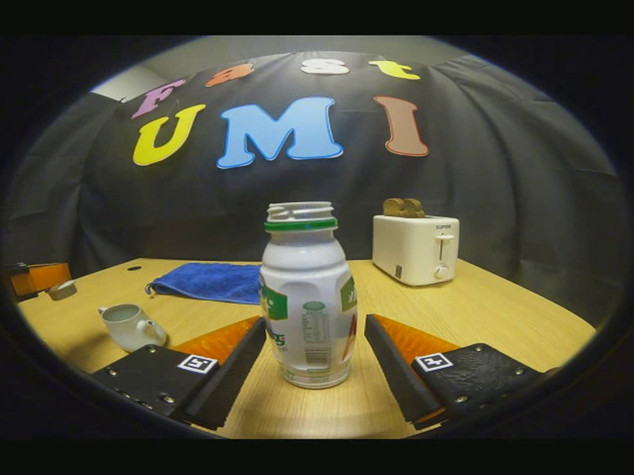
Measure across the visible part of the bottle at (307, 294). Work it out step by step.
Physical span ~ 5.8 cm
Endpoints: (260, 298), (356, 291)
Span in pixels = sqrt((356 - 260)**2 + (298 - 291)**2) = 96 px
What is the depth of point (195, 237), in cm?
57.6
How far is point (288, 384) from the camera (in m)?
0.153
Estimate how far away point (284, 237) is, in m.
0.109
